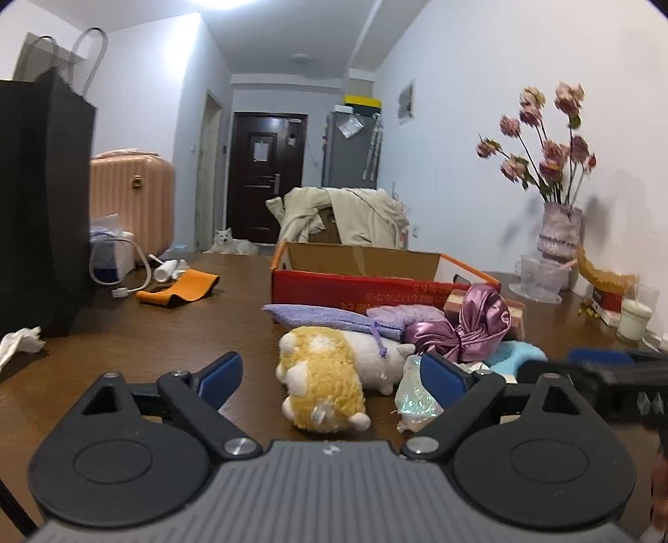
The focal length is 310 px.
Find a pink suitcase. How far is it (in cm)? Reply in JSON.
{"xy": [133, 200], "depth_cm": 51.6}
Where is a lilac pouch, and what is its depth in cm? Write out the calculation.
Pixel: (317, 317)
Edges: (266, 312), (403, 330)
Apparent span = sqrt((403 - 266)^2 + (330 - 312)^2) = 138 px
Physical span: about 13.6 cm
Distance = focal length * physical span / apparent span = 310 * 13.6 / 138 = 30.6 cm
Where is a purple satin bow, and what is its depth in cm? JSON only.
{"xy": [471, 329], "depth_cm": 27.9}
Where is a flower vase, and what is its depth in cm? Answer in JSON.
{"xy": [560, 230], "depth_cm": 66.8}
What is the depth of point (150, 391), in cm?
8.4
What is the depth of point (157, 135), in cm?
226.6
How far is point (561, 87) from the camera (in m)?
0.451
